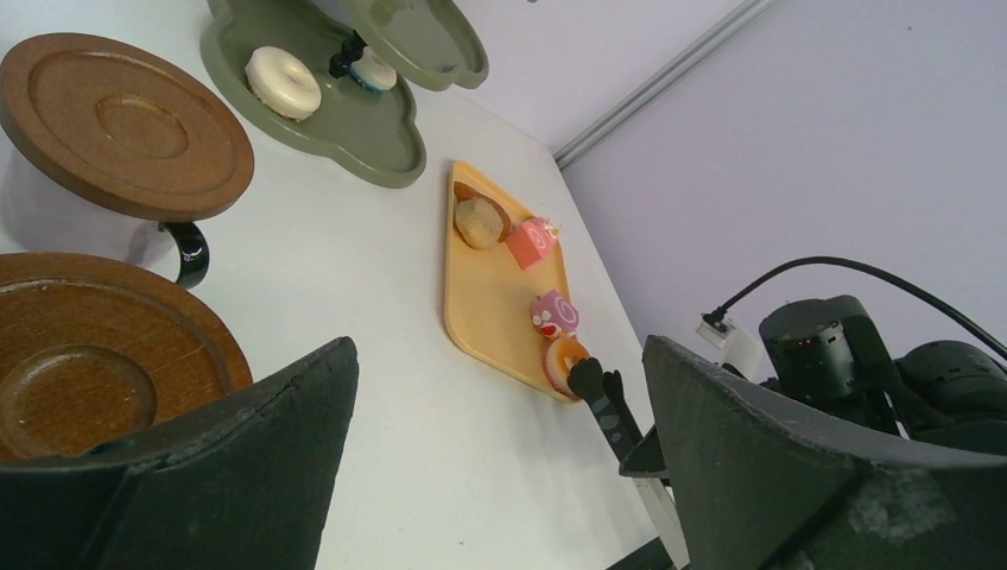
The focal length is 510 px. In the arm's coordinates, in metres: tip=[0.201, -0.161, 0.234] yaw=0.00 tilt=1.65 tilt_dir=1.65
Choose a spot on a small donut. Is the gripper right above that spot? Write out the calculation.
Small donut: at (282, 80)
Going straight down, the gripper lands at: (181, 545)
Offset right in the image ≈ -0.091 m (measured parallel to the ground, though from here the point appears right of the landing spot)
Offset up in the image ≈ 0.371 m
Image right, in the arm's axes = (cos(yaw), sin(yaw)) = (cos(0.00), sin(0.00)) = (1.000, 0.000)
Image up, in the arm's axes = (-sin(yaw), cos(yaw)) = (0.000, 1.000)
Move = offset right × image right + offset up × image up = -0.091 × (1.000, 0.000) + 0.371 × (0.000, 1.000) = (-0.091, 0.371) m
New position = tip + move = (0.201, -0.161) + (-0.091, 0.371) = (0.110, 0.210) m
Length of the move = √((-0.091)² + 0.371²) = 0.382 m
Lined up (within 0.02 m)? 0.382 ≥ 0.02, so no
